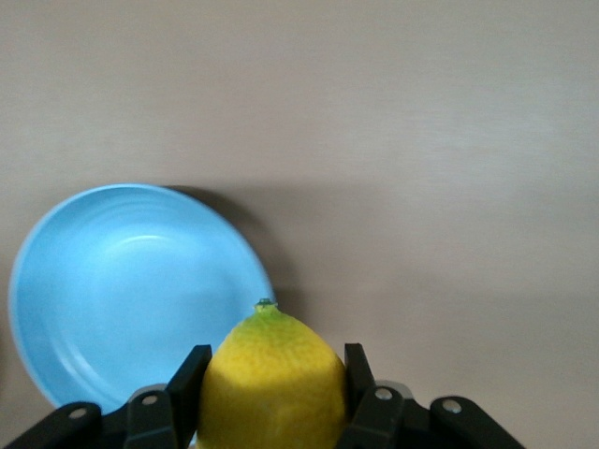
**Find the distance between the small oval bright-yellow lemon at (x=272, y=383) and the camera.
A: 5 inches
B: 3 inches**
A: 5 inches

**Depth estimate for the point at (x=438, y=320), please.
A: 23 inches
B: 15 inches
C: 7 inches
D: 10 inches**
D: 10 inches

**Which object has the greater depth, the point at (x=111, y=367) or the point at (x=578, y=62)?
A: the point at (x=578, y=62)
B: the point at (x=111, y=367)**
B: the point at (x=111, y=367)

**Give me the difference in range between the point at (x=270, y=275) and the point at (x=232, y=350), the first being farther.
A: 5 inches
B: 8 inches**
A: 5 inches

**What is the depth value of the point at (x=550, y=282)?
A: 2 inches
B: 1 inch
C: 10 inches
D: 5 inches**
C: 10 inches

**At what distance from the camera does the point at (x=51, y=72) appear?
A: 2 inches
B: 10 inches
C: 6 inches
D: 4 inches**
B: 10 inches

